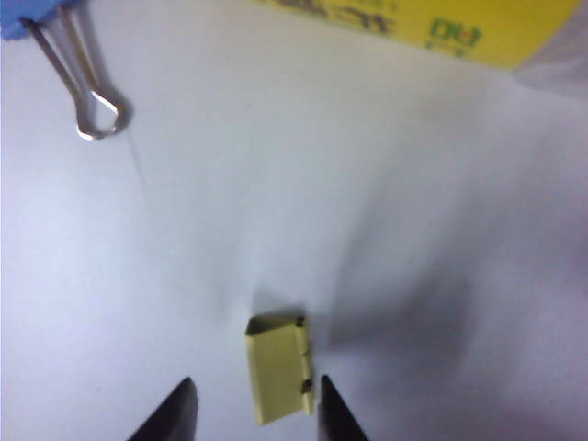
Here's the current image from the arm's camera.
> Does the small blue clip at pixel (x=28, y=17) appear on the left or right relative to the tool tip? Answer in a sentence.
Compared with the jaws, the small blue clip at pixel (x=28, y=17) is off to the left.
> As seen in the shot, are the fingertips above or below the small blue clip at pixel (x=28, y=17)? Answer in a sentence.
The fingertips appear below the small blue clip at pixel (x=28, y=17) in the shot.
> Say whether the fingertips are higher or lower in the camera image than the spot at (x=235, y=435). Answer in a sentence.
In the camera image, the fingertips appear higher than the spot at (x=235, y=435).
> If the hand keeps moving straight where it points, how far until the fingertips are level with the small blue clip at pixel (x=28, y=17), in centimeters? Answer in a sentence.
Moving straight along its axis, the tool tip reaches the level of the small blue clip at pixel (x=28, y=17) after 5.6 cm.
